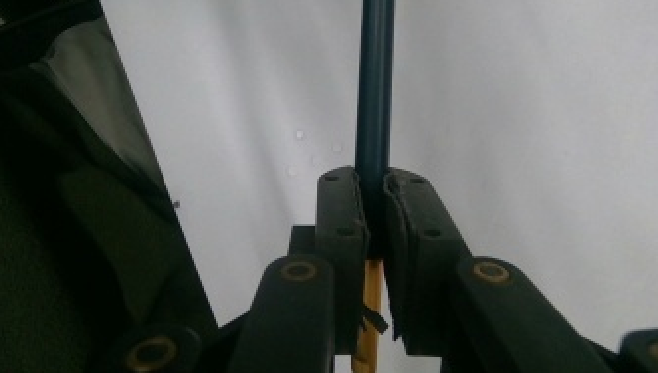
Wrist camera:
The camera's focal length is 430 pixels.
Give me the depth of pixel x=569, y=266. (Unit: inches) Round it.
~6 in
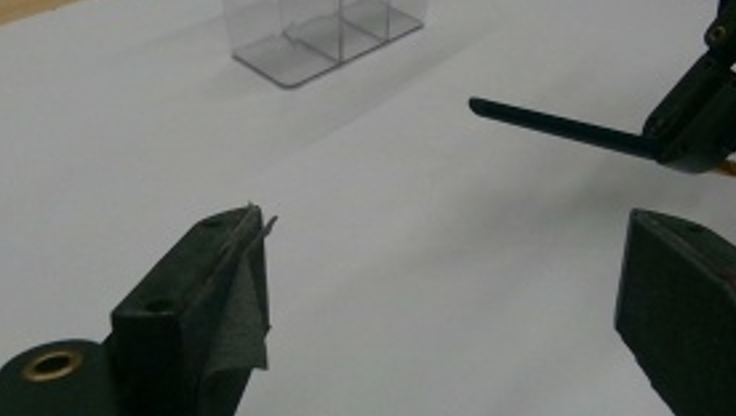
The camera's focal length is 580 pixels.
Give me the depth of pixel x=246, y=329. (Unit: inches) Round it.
~3 in
